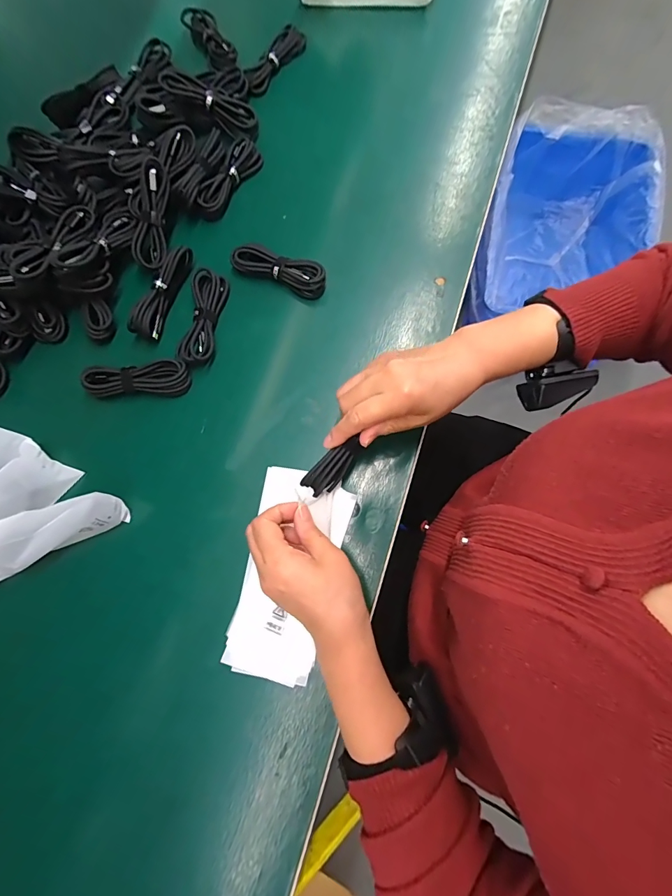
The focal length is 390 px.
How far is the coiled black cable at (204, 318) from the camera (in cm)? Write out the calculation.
Opposite edges: (211, 270), (191, 369)
Physical size ~ 10.8 cm
Size in pixels = sqrt((211 - 191)**2 + (369 - 270)**2) = 101 px
Depth = focal length * physical size / size in pixels = 390 * 10.8 / 101 = 41.7 cm
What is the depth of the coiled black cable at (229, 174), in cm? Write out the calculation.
Opposite edges: (255, 145), (198, 214)
Physical size ~ 10.6 cm
Size in pixels = sqrt((255 - 198)**2 + (214 - 145)**2) = 89 px
Depth = focal length * physical size / size in pixels = 390 * 10.6 / 89 = 46.4 cm
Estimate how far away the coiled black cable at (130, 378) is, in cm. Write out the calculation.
Opposite edges: (81, 380), (191, 378)
Physical size ~ 11.5 cm
Size in pixels = sqrt((191 - 81)**2 + (380 - 378)**2) = 110 px
Depth = focal length * physical size / size in pixels = 390 * 11.5 / 110 = 40.8 cm
